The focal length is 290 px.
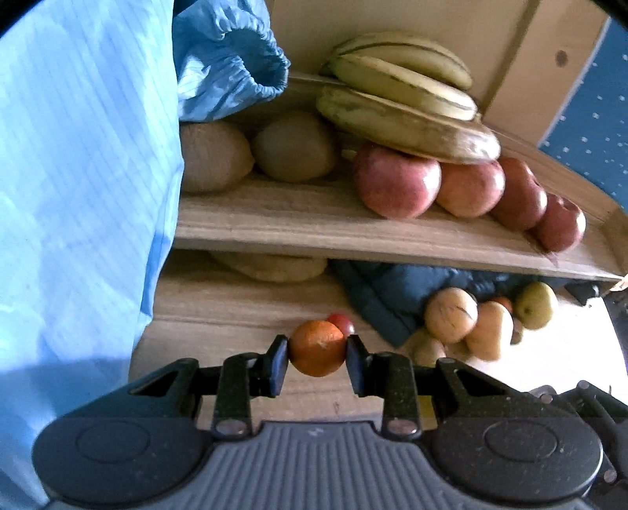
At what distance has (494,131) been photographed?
221 millimetres

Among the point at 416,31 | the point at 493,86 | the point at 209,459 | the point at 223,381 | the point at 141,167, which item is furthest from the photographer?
the point at 493,86

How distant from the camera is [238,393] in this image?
75 millimetres

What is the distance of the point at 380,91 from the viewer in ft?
0.522

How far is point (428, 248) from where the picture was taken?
0.208 metres

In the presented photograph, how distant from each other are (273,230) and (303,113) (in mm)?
87

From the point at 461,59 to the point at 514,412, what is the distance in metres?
0.267

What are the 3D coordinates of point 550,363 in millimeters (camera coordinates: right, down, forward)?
(273, 108, 244)

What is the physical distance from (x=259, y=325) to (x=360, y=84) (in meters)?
0.189

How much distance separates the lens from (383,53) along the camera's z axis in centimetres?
16.0

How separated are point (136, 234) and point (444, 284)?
0.225 m

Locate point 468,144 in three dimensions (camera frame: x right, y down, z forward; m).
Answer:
(0.097, -0.081, 0.155)

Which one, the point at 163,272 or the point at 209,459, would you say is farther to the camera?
the point at 163,272

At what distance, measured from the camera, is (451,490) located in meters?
0.038

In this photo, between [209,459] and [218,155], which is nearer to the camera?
[209,459]

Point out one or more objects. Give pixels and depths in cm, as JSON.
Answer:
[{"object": "orange", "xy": [318, 347], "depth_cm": 13.3}]

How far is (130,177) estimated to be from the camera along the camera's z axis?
0.116 meters

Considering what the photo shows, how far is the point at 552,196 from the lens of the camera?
23.0 centimetres
